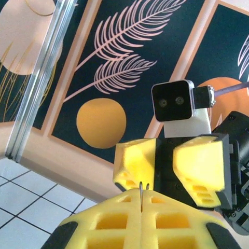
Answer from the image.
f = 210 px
Range to the surface at column 76, row 104? Measure in centimetres.
72.7 cm

How far does the surface at column 62, row 214 lie from the point of view of this shot? Measure in centimetres.
54.8 cm

How far away does the surface at column 196, row 93 sit from the point where this was shot? Measure in centimetres.
20.7 cm

what depth is the surface at column 230, row 62 at
Measure in centimetres.
62.5 cm

